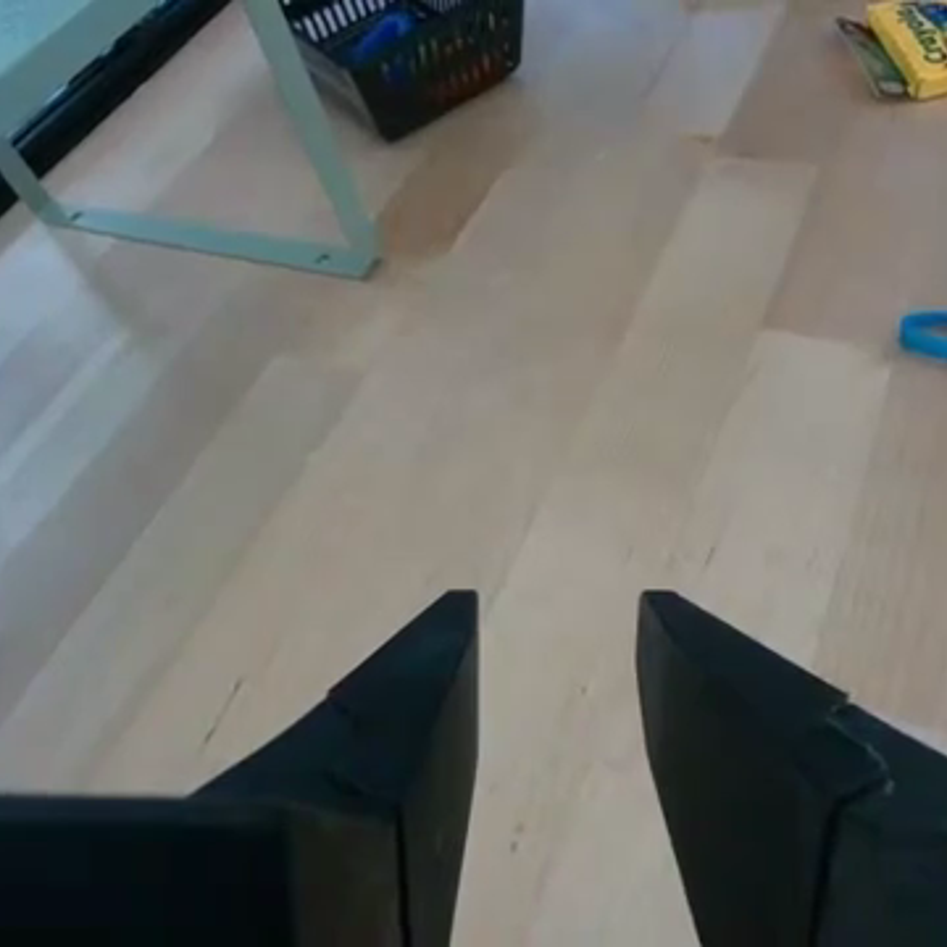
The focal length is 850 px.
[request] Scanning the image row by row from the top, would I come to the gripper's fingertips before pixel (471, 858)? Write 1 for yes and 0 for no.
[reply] 1
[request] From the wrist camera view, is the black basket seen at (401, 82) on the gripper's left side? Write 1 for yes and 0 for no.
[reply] 1
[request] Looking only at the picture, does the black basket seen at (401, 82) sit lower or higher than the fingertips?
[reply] higher
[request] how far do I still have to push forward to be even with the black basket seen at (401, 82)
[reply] about 36.6 centimetres
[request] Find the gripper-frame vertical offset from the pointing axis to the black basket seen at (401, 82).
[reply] 9.8 centimetres up
